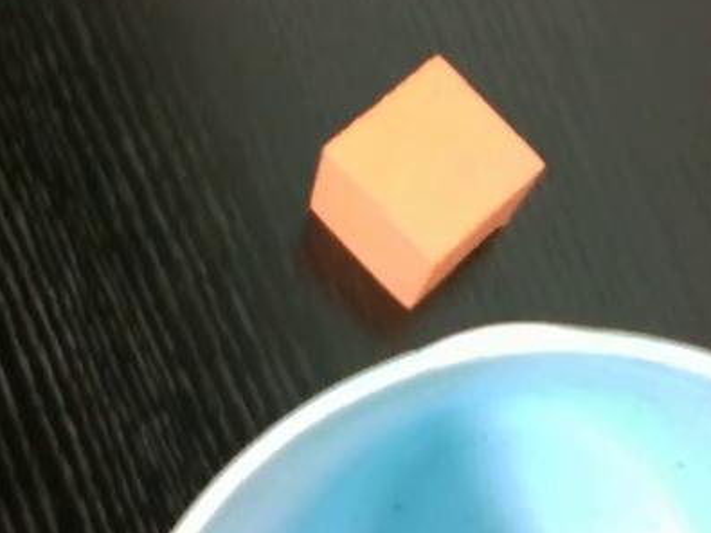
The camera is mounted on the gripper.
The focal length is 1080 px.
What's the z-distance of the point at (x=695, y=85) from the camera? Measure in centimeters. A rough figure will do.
32 centimeters, roughly.
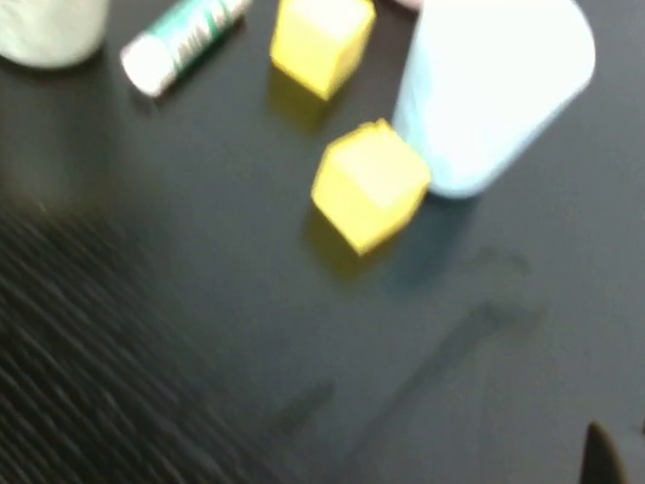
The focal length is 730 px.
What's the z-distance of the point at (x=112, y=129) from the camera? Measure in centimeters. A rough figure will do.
36 centimeters, roughly.
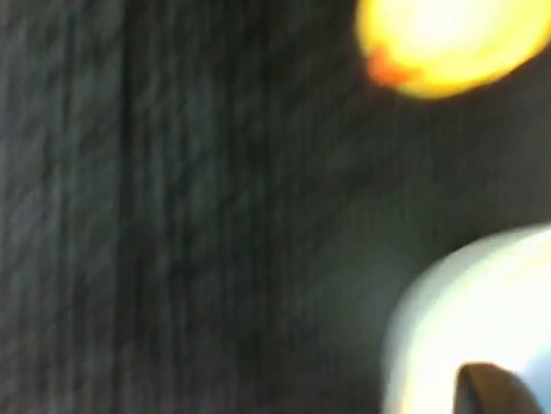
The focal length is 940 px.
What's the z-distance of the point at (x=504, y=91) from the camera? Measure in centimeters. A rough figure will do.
30 centimeters, roughly.
